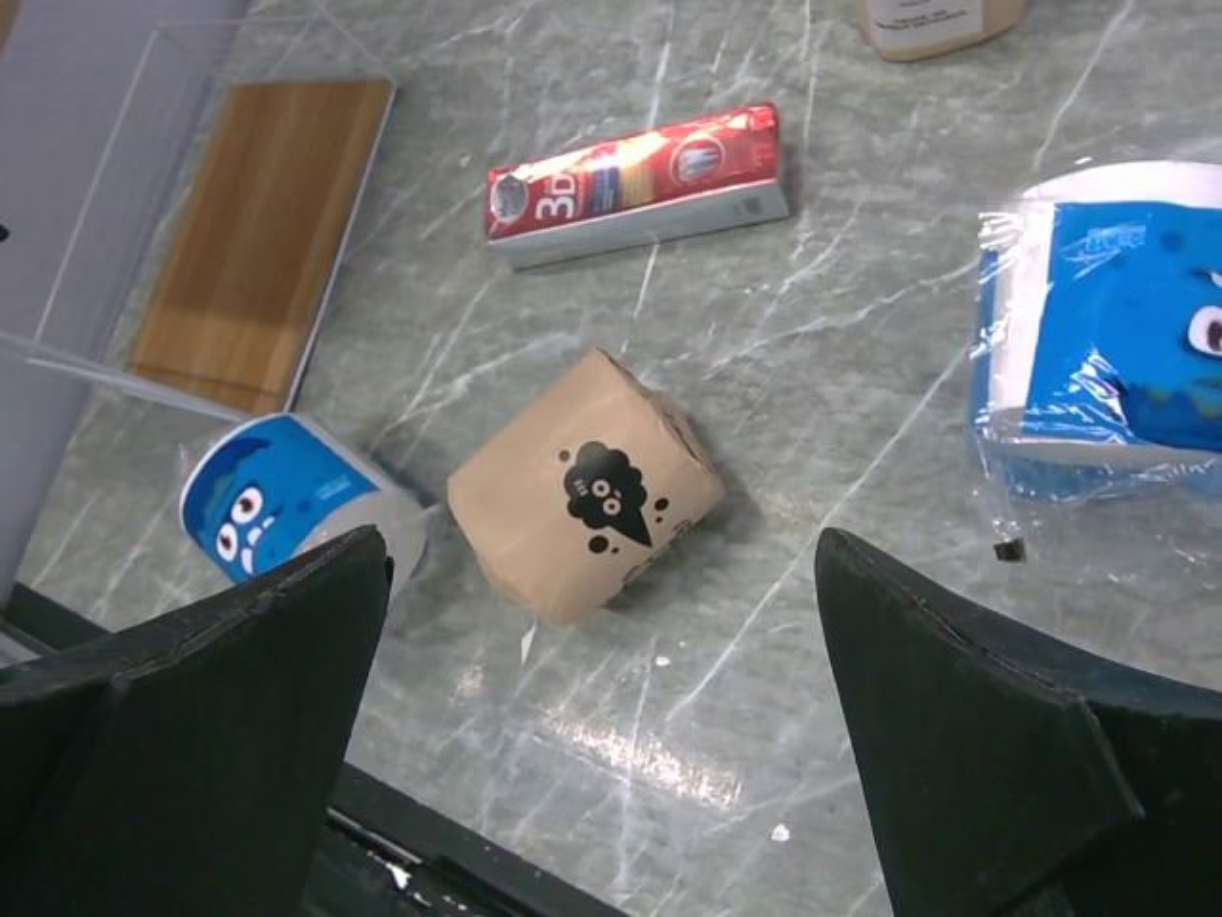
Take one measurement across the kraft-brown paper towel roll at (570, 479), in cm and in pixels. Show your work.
Real size ≈ 10.0 cm
Opposite edges: (517, 419), (646, 565)
Size in pixels = √((646 - 517)² + (565 - 419)²) = 195 px
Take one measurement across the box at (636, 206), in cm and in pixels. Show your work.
Real size ≈ 6.6 cm
Opposite edges: (624, 138), (644, 243)
Size in pixels = √((644 - 624)² + (243 - 138)²) = 107 px
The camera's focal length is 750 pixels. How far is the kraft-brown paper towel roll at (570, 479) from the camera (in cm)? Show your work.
Depth = focal length · real size / size in pixels = 750 · 10.0 / 195 = 38.5 cm
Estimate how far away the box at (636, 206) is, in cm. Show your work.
Depth = focal length · real size / size in pixels = 750 · 6.6 / 107 = 46.3 cm
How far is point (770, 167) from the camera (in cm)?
42.7
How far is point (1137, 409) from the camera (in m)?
0.28
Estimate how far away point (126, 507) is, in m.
0.62
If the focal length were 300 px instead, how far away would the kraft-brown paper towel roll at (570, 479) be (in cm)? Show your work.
Depth = focal length · real size / size in pixels = 300 · 10.0 / 195 = 15.4 cm
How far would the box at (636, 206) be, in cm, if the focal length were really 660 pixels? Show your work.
Depth = focal length · real size / size in pixels = 660 · 6.6 / 107 = 40.7 cm
